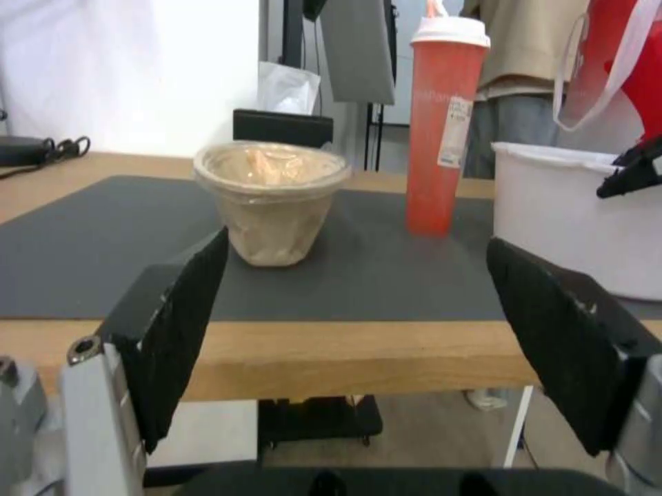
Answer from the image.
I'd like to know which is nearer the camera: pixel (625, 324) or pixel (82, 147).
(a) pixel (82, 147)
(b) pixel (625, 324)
b
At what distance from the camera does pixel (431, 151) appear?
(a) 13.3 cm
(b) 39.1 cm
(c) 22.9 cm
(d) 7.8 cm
b
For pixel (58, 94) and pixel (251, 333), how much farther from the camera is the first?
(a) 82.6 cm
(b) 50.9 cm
b
